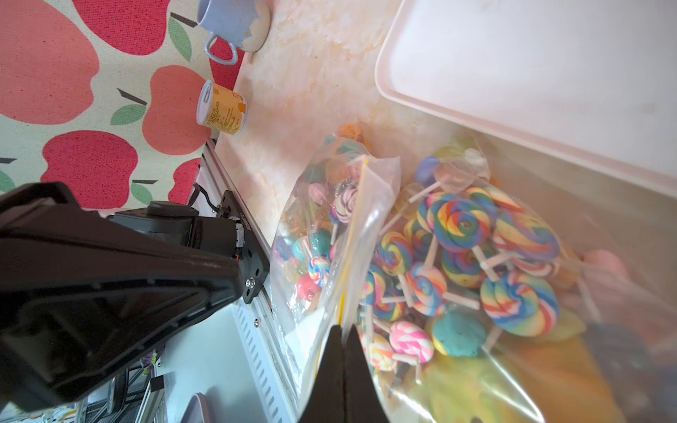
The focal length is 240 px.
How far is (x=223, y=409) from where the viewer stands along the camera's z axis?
35.3cm

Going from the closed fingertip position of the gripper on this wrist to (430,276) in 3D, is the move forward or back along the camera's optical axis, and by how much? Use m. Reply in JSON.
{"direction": "forward", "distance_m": 0.028}

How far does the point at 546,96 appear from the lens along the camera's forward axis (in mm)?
139

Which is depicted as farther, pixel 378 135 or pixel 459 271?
pixel 378 135

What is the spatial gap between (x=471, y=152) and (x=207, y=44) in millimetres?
447

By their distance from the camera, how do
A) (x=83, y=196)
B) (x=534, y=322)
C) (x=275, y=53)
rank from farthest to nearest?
(x=83, y=196)
(x=275, y=53)
(x=534, y=322)

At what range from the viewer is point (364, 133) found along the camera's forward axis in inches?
9.22

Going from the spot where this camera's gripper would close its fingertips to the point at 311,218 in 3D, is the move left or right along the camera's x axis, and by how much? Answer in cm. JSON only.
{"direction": "left", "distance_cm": 2.3}

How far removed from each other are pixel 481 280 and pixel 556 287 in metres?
0.027

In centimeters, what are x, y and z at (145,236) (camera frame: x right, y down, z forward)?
(-8.3, 1.3, 10.1)

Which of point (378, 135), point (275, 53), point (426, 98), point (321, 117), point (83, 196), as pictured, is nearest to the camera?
point (426, 98)

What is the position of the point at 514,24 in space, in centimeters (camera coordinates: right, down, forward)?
(11.5, -11.0, 15.5)

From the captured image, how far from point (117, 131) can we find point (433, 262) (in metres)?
0.632

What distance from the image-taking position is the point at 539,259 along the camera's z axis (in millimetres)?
103

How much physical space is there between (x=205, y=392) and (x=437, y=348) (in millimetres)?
463

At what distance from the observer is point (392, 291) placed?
0.133 meters

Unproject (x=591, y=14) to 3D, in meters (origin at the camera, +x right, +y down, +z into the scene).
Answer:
(0.138, -0.097, 0.130)

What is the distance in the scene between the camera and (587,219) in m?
0.123

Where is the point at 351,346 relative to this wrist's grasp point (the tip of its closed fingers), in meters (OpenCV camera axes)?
(0.004, -0.006, -0.015)

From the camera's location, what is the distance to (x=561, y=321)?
0.317ft

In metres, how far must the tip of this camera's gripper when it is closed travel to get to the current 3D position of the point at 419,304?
0.049

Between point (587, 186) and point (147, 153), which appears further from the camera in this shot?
point (147, 153)

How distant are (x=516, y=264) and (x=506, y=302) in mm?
17

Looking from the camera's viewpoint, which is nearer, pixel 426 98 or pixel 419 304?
pixel 419 304

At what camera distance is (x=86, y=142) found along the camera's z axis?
46.0 centimetres

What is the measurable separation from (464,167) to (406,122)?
0.266 ft

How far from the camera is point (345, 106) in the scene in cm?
25.8
